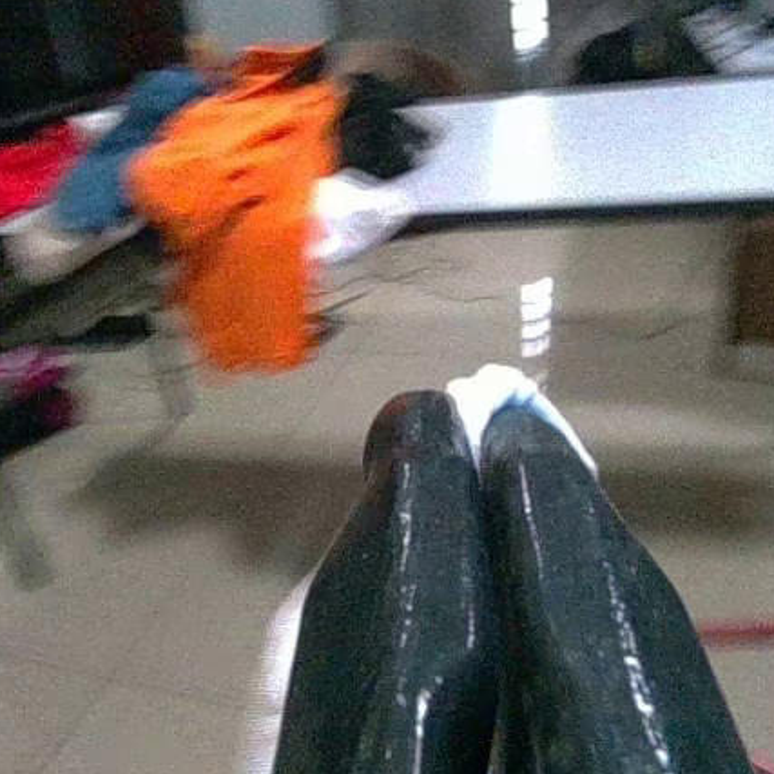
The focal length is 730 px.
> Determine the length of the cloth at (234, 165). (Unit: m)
Roughly 0.402m at its longest.
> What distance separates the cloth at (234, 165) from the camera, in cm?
Approximately 82.0cm.
